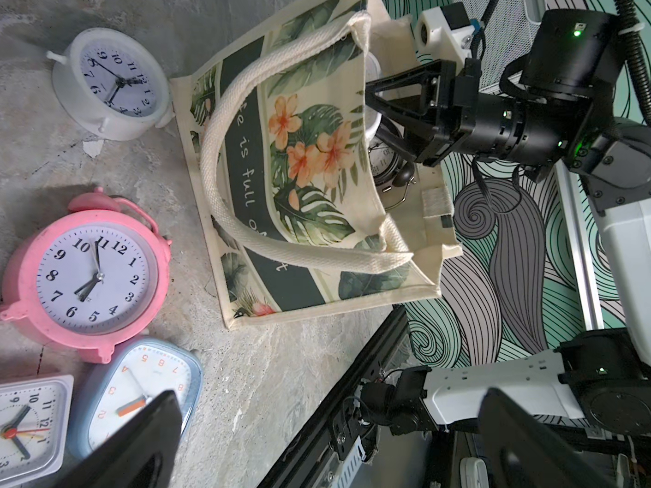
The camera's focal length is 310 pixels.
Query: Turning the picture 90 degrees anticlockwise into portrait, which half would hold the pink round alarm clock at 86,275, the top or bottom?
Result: bottom
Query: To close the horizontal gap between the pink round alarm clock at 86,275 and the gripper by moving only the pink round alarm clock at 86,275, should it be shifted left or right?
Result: right
